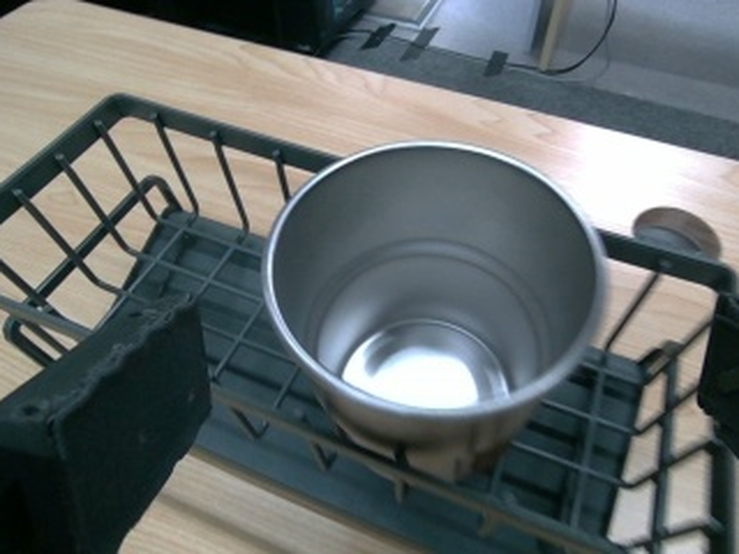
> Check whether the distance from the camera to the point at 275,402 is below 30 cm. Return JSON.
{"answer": true}
